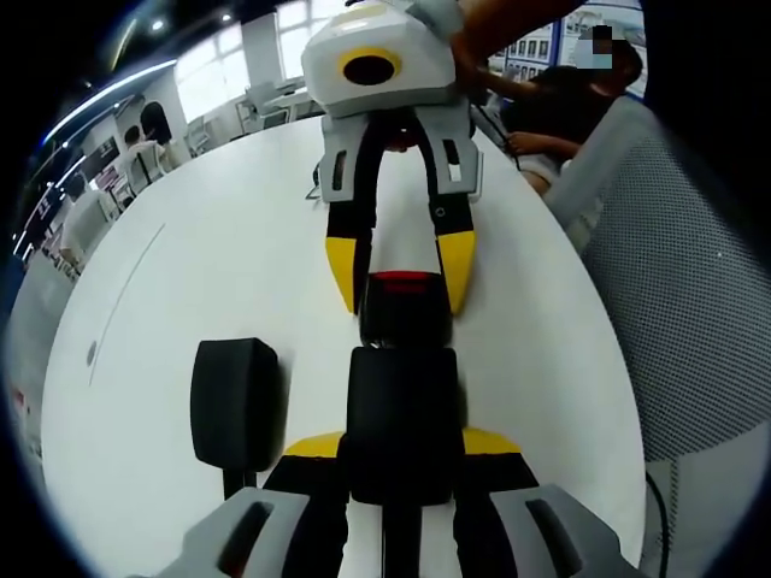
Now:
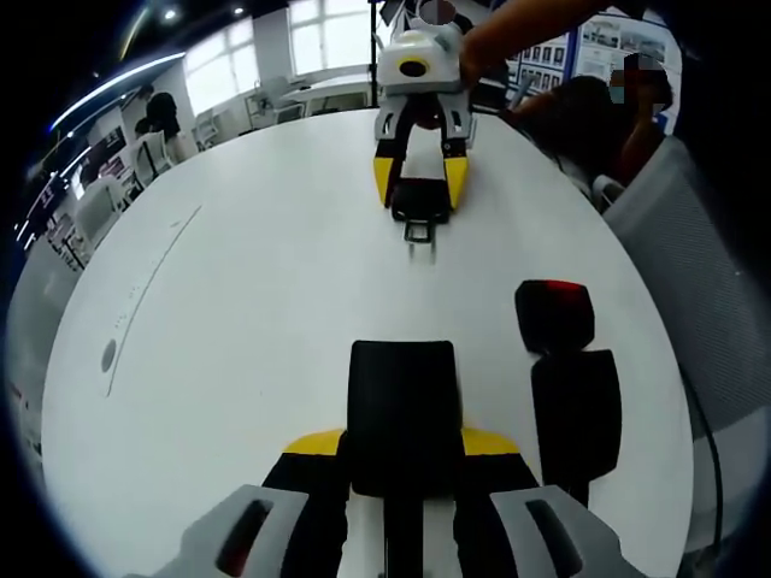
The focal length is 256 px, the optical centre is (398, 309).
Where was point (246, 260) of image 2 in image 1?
[184, 266]
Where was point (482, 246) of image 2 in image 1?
hidden
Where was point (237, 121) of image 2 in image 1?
[229, 126]
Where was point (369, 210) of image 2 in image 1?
[278, 214]
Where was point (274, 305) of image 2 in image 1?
[191, 302]
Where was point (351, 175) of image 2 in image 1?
[278, 183]
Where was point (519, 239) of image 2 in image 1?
[411, 225]
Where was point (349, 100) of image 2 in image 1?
hidden
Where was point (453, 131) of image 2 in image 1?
moved
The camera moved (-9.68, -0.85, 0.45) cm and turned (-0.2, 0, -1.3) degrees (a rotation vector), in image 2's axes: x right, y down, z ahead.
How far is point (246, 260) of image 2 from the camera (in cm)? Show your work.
Same point in image 1: (184, 266)
Lens distortion: too large to triangulate
Estimated depth ≈ 20.0 cm
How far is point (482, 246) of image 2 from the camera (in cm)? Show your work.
Same point in image 1: hidden, so can't triangulate
Estimated depth ≈ 19.9 cm
